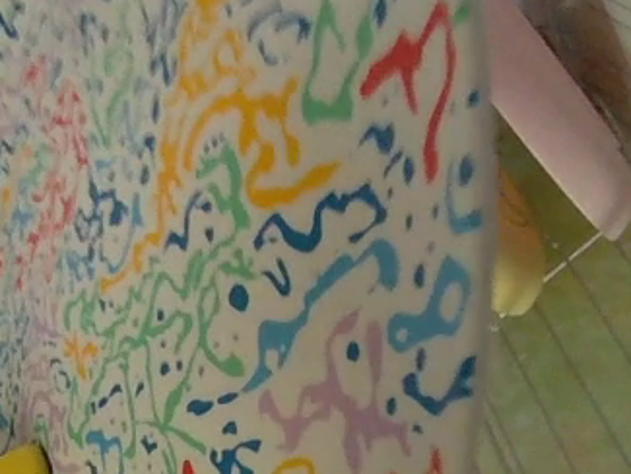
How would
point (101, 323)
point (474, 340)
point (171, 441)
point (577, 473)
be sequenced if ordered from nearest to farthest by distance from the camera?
point (474, 340) → point (171, 441) → point (101, 323) → point (577, 473)

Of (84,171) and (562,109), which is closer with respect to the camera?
(84,171)

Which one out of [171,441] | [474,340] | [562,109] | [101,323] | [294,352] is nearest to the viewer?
[474,340]

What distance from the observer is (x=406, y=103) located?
87mm

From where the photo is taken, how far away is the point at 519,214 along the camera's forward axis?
1.436ft

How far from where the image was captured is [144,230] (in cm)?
15.5

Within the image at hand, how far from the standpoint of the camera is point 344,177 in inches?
3.77

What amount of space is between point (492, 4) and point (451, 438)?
319 mm

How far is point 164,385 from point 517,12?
11.34 inches

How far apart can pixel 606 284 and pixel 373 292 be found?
429 millimetres

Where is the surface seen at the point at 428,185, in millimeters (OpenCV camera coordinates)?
(12, -5, 82)

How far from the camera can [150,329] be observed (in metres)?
0.148

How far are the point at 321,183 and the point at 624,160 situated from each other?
0.323 meters

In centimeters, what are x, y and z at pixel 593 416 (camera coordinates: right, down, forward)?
(16.6, 10.9, 46.6)

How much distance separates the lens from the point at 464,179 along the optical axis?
0.256 ft

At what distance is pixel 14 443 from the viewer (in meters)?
0.230

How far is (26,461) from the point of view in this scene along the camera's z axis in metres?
0.206

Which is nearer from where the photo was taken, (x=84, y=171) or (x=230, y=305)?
(x=230, y=305)

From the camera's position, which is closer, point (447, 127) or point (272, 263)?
point (447, 127)

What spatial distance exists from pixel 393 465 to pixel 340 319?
1.9 cm

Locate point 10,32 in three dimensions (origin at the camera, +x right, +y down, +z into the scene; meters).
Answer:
(-0.098, -0.066, 0.242)

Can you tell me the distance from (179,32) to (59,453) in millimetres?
118

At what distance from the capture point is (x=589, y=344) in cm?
48.1
